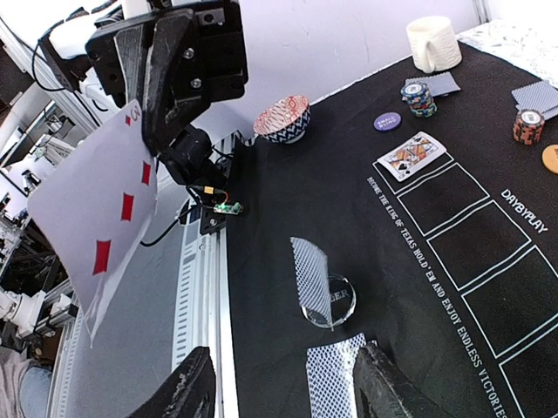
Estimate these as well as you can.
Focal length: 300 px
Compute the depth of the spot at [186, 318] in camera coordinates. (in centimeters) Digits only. 39.7
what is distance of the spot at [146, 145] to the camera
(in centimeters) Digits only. 11.7
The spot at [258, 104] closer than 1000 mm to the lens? Yes
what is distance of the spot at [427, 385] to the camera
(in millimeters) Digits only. 203
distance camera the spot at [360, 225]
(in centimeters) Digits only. 35.4
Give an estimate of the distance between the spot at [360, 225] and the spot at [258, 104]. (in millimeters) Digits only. 438
